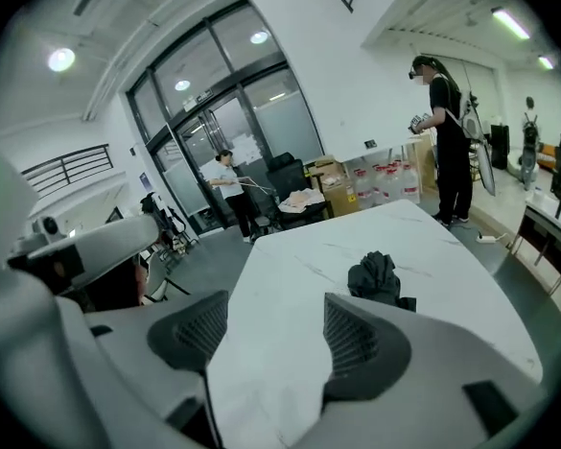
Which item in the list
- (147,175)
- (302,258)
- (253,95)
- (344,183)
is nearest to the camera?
(302,258)

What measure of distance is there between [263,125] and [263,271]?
8.803ft

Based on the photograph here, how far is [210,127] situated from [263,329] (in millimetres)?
3269

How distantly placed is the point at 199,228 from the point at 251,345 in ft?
13.249

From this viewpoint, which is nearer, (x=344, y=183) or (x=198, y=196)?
(x=344, y=183)

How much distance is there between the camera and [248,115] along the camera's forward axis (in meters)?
2.200

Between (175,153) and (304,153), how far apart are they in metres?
2.860

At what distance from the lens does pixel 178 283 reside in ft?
7.014

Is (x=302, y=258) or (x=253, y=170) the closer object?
(x=302, y=258)

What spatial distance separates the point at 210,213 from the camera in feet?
11.273

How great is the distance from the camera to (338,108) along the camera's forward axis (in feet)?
5.835

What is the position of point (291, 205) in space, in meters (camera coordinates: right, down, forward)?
(0.120, -0.213, 1.634)

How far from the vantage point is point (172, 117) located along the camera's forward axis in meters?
2.240

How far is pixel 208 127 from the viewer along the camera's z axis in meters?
2.358

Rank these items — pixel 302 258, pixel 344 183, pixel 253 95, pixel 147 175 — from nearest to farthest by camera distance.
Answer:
pixel 302 258, pixel 344 183, pixel 253 95, pixel 147 175

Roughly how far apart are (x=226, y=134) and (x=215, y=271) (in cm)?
249.6

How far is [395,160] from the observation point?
1667 millimetres

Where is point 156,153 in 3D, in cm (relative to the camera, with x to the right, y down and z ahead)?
(-306.1, -175.5, 271.4)

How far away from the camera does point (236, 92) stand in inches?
78.57

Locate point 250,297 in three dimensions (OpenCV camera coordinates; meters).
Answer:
(-0.088, 0.220, 0.402)

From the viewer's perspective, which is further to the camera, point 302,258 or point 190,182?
point 190,182

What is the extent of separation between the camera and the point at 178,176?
2964 millimetres

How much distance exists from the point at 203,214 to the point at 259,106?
2782mm
